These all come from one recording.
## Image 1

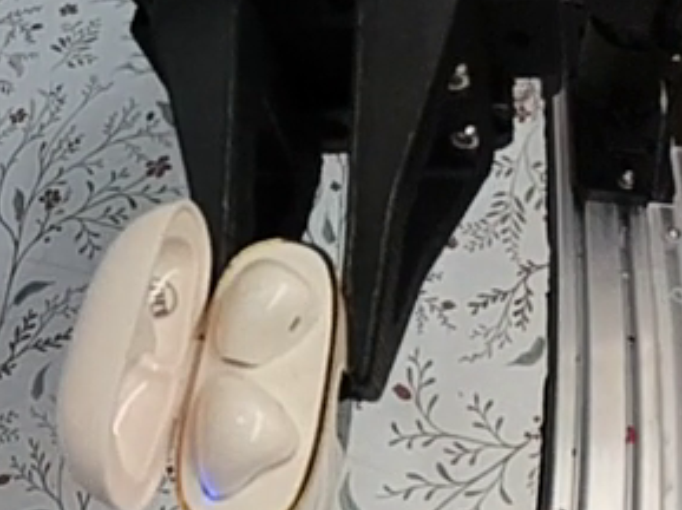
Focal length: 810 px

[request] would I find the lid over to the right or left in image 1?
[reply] left
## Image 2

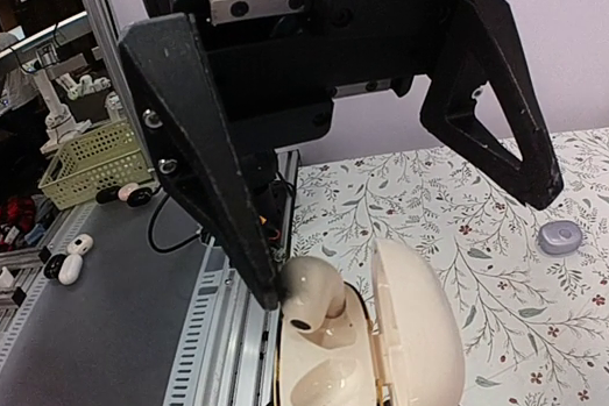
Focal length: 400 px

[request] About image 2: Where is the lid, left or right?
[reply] right
